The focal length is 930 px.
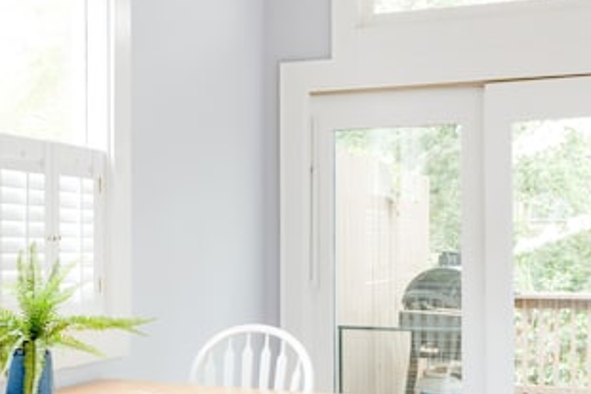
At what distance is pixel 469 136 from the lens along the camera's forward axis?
411 cm

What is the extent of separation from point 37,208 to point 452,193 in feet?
6.64

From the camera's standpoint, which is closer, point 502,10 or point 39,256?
point 39,256

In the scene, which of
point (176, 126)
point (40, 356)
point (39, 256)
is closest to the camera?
point (40, 356)

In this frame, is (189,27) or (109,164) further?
(189,27)

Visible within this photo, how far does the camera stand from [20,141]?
2643 millimetres

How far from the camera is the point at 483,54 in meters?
4.03

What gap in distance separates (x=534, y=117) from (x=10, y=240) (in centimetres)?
232

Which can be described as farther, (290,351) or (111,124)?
(290,351)

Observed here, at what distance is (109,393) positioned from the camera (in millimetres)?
2715

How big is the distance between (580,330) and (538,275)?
278mm

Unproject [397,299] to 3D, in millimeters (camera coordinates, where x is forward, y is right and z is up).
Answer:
(4166, 451, -459)

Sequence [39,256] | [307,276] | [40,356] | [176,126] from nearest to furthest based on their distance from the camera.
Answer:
1. [40,356]
2. [39,256]
3. [176,126]
4. [307,276]

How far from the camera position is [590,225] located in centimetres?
389

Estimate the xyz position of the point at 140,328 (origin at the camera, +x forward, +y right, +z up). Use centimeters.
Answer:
(327, -55, -47)

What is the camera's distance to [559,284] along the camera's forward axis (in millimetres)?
3916

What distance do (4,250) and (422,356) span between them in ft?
7.08

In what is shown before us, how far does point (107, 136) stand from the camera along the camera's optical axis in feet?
10.1

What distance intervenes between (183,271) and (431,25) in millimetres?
1541

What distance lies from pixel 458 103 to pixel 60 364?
7.10ft

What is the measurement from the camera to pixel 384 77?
4.17 m

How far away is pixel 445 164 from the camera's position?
4138 millimetres

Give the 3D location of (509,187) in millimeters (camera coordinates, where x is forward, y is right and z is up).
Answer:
(3998, 895, 36)
